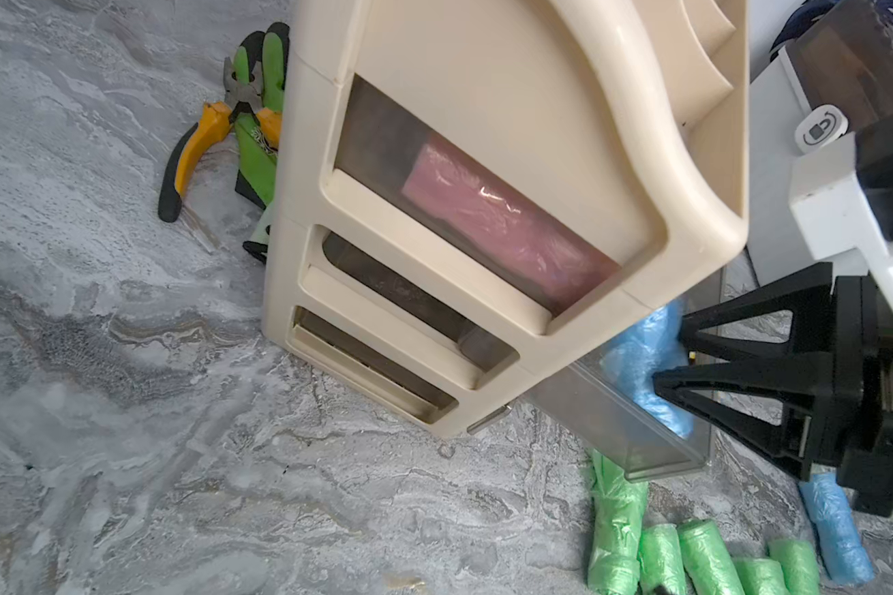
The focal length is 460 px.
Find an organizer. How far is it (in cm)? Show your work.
Location: (512, 183)
Edges: (276, 206), (745, 207)
Apparent size = sqrt((745 - 276)**2 + (207 - 206)**2) = 469 px
Actual size ~ 18.3 cm
Distance from the camera = focal length * actual size / apparent size = 460 * 18.3 / 469 = 17.9 cm
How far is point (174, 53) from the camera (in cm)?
37.6
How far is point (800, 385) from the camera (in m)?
0.227
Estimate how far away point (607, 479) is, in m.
0.380
